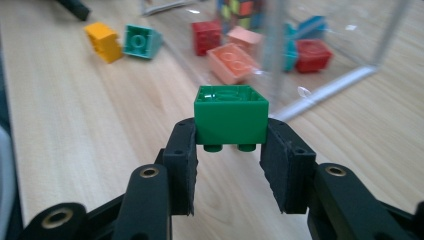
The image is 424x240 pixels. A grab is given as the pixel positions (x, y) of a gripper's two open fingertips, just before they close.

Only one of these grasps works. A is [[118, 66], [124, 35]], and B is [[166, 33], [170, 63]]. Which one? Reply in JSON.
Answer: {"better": "A", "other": "slips"}

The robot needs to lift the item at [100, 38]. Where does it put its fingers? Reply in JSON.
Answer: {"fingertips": [[86, 55], [166, 48]]}

